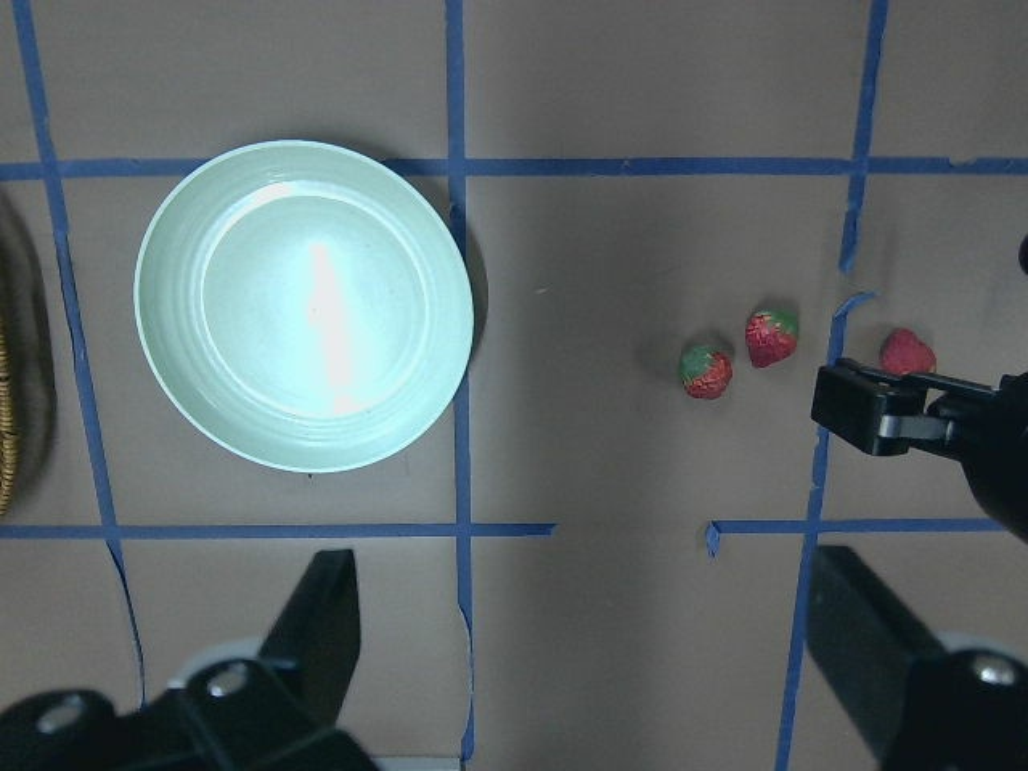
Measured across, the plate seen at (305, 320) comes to 20 cm.
